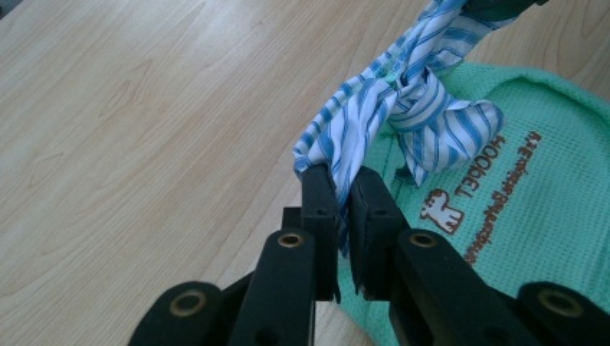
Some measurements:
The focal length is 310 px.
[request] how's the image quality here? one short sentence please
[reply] it's a bit soft and grainy, but the main things are still easy to make out.
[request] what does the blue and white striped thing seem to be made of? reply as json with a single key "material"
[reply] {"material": "fabric"}
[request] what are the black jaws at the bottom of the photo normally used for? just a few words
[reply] gripping and holding things
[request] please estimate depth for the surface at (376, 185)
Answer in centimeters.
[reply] Close to 8.9 centimeters.
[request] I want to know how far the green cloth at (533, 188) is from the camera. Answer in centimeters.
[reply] Roughly 17.1 centimeters.
